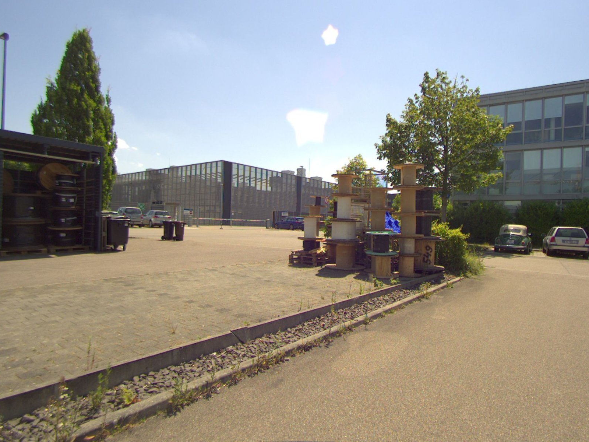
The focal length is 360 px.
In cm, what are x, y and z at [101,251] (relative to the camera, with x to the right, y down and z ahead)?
(-641, 97, 1222)

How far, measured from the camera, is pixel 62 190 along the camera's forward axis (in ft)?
40.8

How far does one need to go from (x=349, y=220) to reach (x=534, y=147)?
23783 millimetres

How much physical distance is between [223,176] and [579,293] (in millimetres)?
48564

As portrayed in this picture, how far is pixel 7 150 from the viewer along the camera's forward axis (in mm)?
13225

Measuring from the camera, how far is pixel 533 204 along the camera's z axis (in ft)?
77.8

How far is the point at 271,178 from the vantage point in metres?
60.9

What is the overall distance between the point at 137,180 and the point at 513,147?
2357 inches

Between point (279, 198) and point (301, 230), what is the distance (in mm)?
51154

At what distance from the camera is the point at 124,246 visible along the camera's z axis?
1354 centimetres

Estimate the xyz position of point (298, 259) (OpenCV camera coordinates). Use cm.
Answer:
(14, 111, 1104)

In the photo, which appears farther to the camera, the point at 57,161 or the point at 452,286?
the point at 57,161

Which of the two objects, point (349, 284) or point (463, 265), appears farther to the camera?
point (463, 265)

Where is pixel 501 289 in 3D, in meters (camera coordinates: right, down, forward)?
(4.68, 1.49, 8.07)

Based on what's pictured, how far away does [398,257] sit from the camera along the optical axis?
375 inches

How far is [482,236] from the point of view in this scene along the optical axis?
24481mm

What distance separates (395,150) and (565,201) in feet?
39.1

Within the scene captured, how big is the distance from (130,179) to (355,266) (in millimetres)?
67363

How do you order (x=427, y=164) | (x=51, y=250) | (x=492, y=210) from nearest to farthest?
1. (x=51, y=250)
2. (x=427, y=164)
3. (x=492, y=210)

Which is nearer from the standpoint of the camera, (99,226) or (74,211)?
(99,226)

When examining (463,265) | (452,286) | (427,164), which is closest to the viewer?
(452,286)

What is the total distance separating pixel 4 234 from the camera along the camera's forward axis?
11453mm

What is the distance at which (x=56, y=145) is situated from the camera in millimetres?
12695
